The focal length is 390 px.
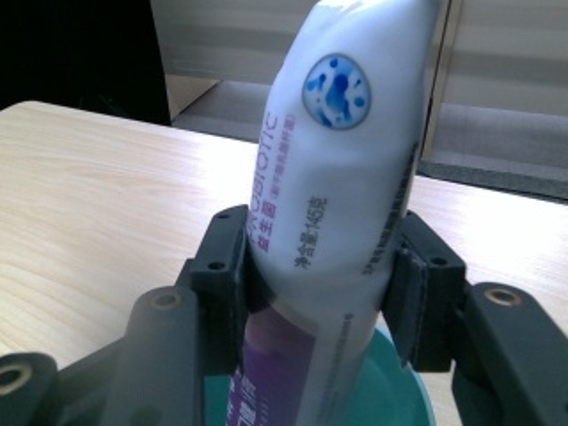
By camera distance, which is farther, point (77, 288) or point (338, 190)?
point (77, 288)

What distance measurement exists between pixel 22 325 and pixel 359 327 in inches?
10.86

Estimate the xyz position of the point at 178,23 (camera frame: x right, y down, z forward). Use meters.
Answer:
(-0.417, -0.746, 1.506)

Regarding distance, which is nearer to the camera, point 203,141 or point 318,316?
point 318,316

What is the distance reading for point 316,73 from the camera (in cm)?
6.5

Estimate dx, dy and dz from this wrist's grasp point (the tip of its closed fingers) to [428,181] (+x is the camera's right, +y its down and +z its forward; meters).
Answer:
(0.126, -0.035, 0.244)

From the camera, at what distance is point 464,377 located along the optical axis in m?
0.071

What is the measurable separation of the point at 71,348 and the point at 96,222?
5.07 inches

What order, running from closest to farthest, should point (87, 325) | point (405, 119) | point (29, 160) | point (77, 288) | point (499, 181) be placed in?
point (405, 119) → point (87, 325) → point (77, 288) → point (29, 160) → point (499, 181)

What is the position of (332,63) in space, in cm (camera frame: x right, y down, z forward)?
(0.8, -2.5, 6.4)

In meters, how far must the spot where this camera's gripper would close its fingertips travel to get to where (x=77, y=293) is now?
0.242

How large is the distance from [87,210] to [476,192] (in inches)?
13.97

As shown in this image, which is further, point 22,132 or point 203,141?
point 22,132

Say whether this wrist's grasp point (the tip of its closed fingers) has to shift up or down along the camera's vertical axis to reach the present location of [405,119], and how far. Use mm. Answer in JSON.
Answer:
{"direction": "up", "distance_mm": 22}

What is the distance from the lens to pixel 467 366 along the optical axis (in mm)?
70

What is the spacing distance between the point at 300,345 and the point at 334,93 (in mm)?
54

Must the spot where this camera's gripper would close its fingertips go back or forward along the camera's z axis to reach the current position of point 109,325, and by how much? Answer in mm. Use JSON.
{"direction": "forward", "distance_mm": 149}

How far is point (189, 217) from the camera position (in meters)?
0.343

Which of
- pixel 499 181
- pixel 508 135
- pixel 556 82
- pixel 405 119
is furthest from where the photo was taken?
pixel 508 135

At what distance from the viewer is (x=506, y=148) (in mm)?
1441

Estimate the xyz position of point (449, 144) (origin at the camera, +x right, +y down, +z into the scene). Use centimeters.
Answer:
(63.7, -26.3, 149.0)

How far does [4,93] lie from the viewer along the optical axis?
1.162 m

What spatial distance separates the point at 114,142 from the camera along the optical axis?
45.3cm

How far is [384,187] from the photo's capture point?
0.070 metres

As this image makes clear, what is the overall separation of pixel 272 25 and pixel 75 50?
68.4 cm

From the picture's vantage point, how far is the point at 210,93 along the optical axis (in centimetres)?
199.4

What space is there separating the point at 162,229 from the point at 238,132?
1.389 meters
